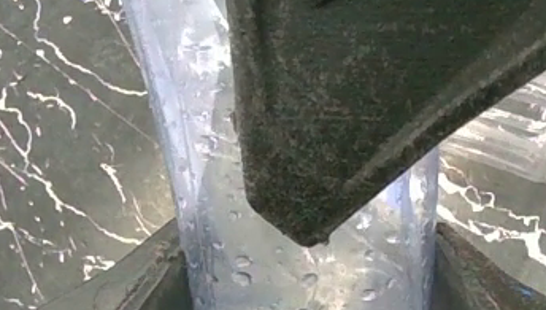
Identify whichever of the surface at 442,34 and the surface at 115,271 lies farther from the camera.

the surface at 115,271

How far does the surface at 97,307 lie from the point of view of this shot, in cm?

9.6 cm

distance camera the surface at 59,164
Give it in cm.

40.5 cm

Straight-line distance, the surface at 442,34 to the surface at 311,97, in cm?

1.8 cm

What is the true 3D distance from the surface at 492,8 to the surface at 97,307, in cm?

6.5 cm

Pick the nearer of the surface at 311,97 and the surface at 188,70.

the surface at 311,97

